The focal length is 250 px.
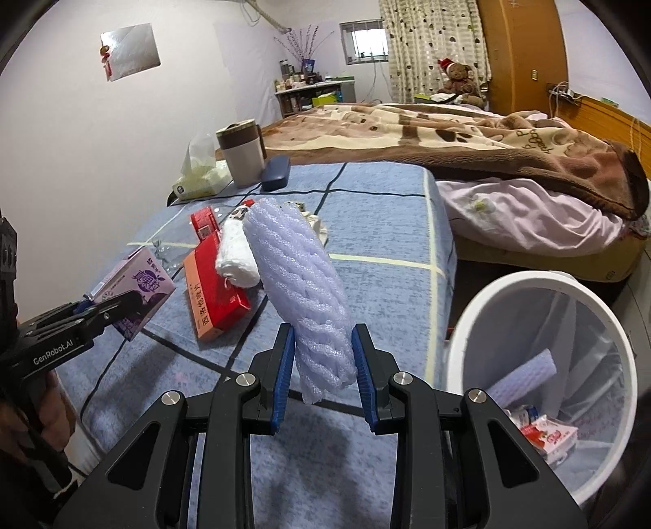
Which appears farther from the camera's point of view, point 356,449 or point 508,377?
point 508,377

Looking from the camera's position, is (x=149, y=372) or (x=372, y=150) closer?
(x=149, y=372)

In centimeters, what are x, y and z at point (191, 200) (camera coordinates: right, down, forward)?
(-29.5, -16.1, 51.4)

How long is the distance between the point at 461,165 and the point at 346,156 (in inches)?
12.61

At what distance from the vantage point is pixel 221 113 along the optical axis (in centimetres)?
156.4

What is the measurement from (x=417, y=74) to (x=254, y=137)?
2426 millimetres

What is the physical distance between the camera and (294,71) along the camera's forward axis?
6.961 ft

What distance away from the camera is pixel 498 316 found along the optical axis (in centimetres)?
20.4

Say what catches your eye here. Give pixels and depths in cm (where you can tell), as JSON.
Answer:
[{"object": "bed", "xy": [468, 134], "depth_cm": 69.1}, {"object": "pale lilac foam net sleeve", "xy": [299, 285]}, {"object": "white cloth roll", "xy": [236, 256], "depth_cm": 21.2}, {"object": "red box", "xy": [214, 293], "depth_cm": 22.3}, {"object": "white bin", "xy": [525, 285], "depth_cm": 19.4}]

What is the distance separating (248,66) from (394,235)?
2.360 meters

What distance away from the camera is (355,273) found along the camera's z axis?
0.252m

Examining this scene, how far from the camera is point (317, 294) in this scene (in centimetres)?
11.1

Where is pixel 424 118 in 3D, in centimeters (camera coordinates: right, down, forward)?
(49.1, -70.7, 94.1)

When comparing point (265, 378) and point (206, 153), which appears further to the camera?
point (206, 153)

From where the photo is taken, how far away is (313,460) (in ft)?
0.431

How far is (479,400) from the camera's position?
62 mm

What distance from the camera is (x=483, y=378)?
22.4 centimetres

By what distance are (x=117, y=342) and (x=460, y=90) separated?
2788mm
